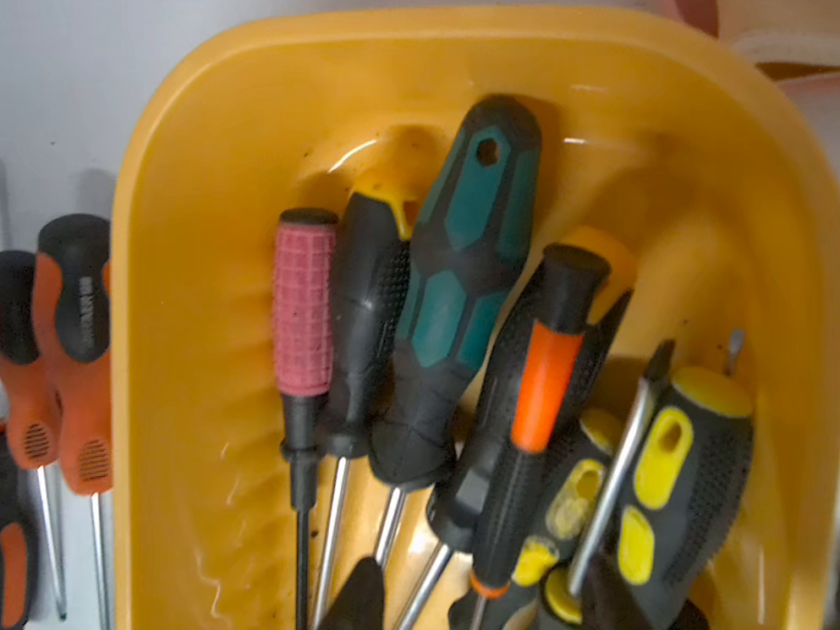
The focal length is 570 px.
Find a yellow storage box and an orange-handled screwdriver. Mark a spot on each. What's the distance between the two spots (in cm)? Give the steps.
Yellow storage box: pixel (261, 84), depth ≈ 14.2 cm
Orange-handled screwdriver: pixel (577, 271), depth ≈ 13.1 cm
Difference across the image ≈ 8.8 cm
Depth difference = 14.2 - 13.1 = 1.1 cm
Total distance = √(difference across the image² + depth difference²) = √(8.8² + 1.1²) = 8.9 cm
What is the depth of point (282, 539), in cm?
19.7
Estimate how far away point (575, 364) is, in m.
0.14
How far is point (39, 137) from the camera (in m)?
0.23
